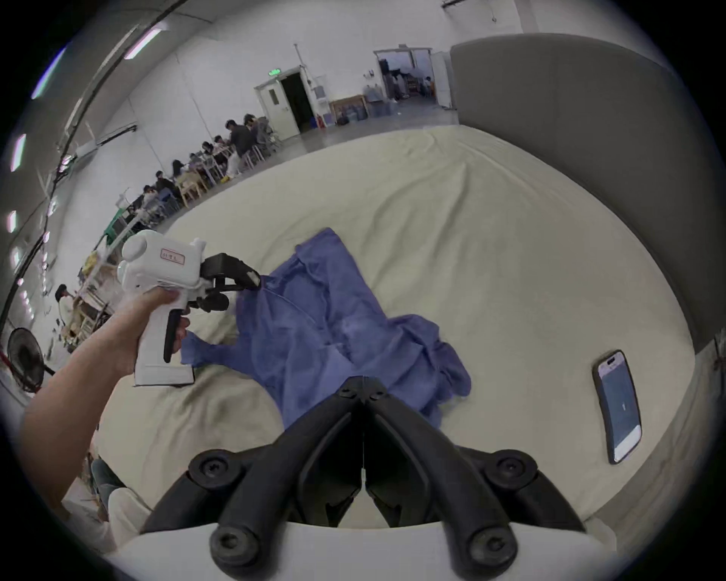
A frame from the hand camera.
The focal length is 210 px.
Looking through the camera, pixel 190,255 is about 10in away.
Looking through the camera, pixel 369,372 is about 9in away.
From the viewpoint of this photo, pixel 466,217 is 15in away.
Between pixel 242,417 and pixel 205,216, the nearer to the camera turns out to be pixel 242,417.
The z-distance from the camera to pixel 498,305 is 10in.
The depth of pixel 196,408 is 10in.
